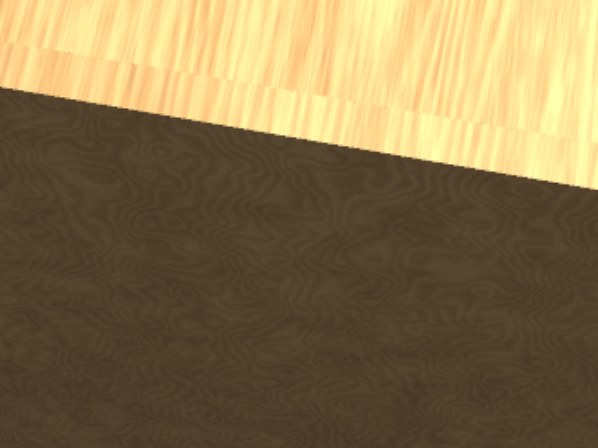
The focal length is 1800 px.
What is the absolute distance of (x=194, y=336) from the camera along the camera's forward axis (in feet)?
1.390

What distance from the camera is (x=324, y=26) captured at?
0.335m

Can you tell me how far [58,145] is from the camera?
343mm

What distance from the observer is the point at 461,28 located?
1.104 feet

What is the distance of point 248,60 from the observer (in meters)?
0.331
